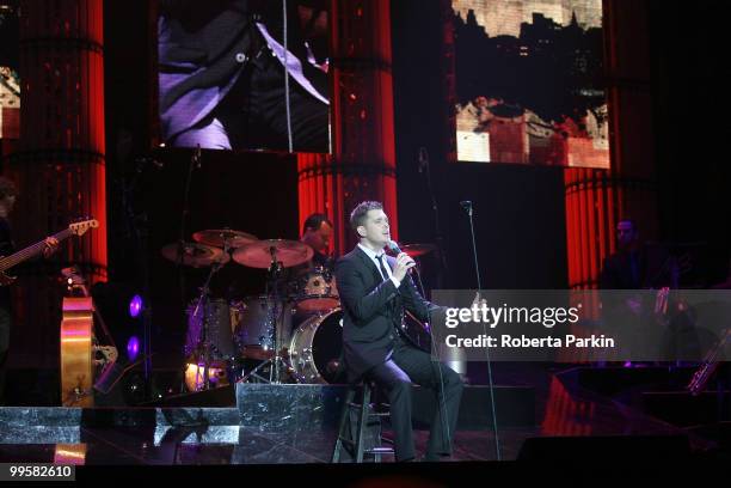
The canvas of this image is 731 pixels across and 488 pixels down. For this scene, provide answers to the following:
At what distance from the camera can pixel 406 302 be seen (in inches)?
486

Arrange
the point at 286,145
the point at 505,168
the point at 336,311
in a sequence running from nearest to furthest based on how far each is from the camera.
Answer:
1. the point at 336,311
2. the point at 286,145
3. the point at 505,168

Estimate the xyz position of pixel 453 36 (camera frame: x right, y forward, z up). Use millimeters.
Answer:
(875, 21297, 2065)

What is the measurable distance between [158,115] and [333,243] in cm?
208

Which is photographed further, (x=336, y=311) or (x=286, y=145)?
(x=286, y=145)

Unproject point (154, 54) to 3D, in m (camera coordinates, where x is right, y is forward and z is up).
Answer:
(-1.92, 19.47, 1.72)

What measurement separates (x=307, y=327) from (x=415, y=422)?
5.63ft

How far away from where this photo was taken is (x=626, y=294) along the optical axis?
66.1ft

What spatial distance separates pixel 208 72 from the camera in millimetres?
19625

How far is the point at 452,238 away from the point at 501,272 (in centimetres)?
71

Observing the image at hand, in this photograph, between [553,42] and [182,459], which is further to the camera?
[553,42]

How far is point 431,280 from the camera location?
21.0m

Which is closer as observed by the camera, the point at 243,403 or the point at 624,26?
the point at 243,403

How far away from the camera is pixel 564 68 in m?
21.9

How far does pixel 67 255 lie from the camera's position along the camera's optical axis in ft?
60.2

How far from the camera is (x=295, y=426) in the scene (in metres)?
14.2

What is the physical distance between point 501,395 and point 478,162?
6.27 metres

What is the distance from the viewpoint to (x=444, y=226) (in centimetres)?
2269

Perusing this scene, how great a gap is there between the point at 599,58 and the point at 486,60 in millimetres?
1443

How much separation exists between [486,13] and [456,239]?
2655 millimetres

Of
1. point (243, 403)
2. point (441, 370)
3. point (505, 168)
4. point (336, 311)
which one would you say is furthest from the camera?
point (505, 168)

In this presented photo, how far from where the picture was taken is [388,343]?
38.4 ft

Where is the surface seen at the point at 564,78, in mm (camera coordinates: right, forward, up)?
(2032, 21844, 1691)
